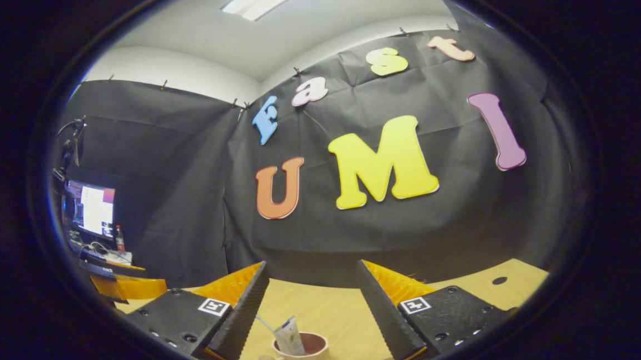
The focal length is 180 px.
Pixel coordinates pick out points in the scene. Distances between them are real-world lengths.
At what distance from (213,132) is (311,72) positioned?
33.54 inches

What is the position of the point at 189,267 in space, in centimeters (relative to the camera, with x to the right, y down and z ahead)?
(-70.1, 53.0, 63.5)

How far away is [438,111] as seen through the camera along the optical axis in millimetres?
472

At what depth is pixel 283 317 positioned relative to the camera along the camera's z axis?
33.4 cm

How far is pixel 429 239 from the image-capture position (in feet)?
1.34

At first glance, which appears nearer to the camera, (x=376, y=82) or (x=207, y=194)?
(x=376, y=82)

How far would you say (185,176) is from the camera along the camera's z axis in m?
0.85

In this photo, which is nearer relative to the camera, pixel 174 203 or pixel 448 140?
pixel 448 140

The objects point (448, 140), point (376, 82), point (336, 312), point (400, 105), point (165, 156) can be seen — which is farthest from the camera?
point (165, 156)

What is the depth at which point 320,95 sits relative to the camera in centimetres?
81.8

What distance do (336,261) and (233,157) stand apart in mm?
1017

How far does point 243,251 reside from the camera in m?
0.85

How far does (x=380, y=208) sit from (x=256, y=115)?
1.09m

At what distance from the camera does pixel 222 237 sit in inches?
35.96

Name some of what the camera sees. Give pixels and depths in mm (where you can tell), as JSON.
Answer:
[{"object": "wooden desktop", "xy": [344, 313], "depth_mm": 337}, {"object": "toothpaste tube", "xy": [291, 334]}, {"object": "toothbrush", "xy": [262, 321]}]

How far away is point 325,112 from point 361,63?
40.3cm

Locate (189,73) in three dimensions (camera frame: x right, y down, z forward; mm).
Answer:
(-1299, -1249, 1074)

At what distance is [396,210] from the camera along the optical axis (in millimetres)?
487
